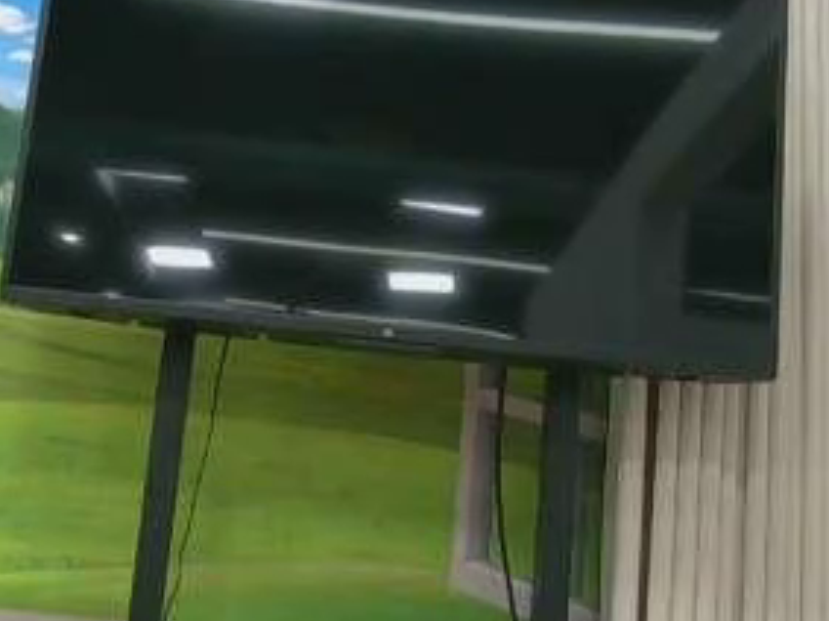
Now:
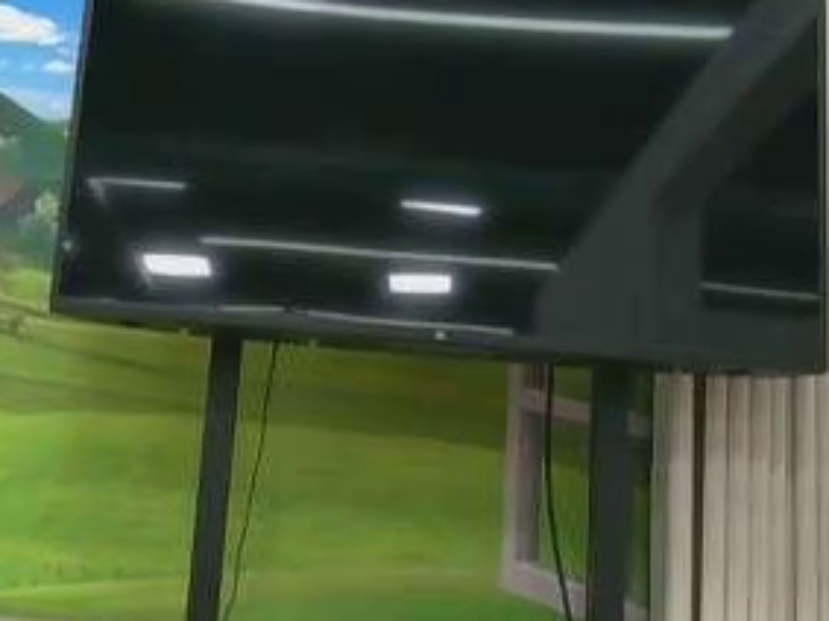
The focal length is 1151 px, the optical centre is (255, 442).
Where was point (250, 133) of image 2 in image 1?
[204, 125]
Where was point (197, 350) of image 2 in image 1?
[149, 342]
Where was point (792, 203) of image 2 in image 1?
[746, 208]
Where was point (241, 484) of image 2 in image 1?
[193, 477]
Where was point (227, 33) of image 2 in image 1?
[184, 25]
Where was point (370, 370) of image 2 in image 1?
[326, 366]
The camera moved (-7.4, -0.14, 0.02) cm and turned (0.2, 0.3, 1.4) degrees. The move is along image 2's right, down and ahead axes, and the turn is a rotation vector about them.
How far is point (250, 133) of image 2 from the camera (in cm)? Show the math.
Same point in image 1: (204, 125)
Lens distortion: small
With the camera's turn undone = (204, 125) rotated by (-0.2, -0.3, -1.4) degrees = (190, 131)
Shift in x = 190 - 250 = -60 px
Pixels from centre = 190 - 255 = -65 px
Depth = (focal length · move right - pixels from centre · move ahead) / shift = (1151 · (-7.4) - (-65) · 0.02) / (-60) = (-8517.4 - (-1.3)) / (-60) = -8516.1 / (-60) = 141.9 cm
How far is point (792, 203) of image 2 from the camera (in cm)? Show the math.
Same point in image 1: (746, 208)
Lens distortion: small
With the camera's turn undone = (746, 208) rotated by (-0.2, -0.3, -1.4) degrees = (733, 201)
Shift in x = 733 - 792 = -59 px
Pixels from centre = 733 - 255 = 478 px
Depth = (focal length · move right - pixels from centre · move ahead) / shift = (1151 · (-7.4) - 478 · 0.02) / (-59) = (-8517.4 - 9.56) / (-59) = -8526.96 / (-59) = 144.5 cm
